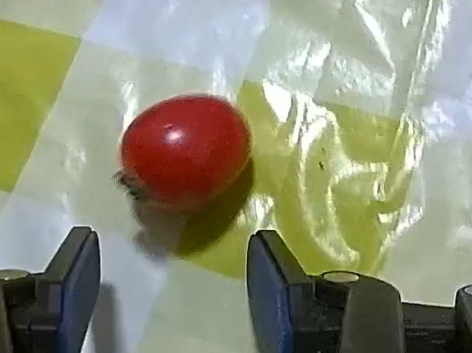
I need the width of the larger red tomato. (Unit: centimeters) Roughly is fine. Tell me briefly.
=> The real width of the larger red tomato is roughly 3 centimeters.
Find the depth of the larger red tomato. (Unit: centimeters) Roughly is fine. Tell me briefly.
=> The larger red tomato has a depth from the camera of 16 centimeters.
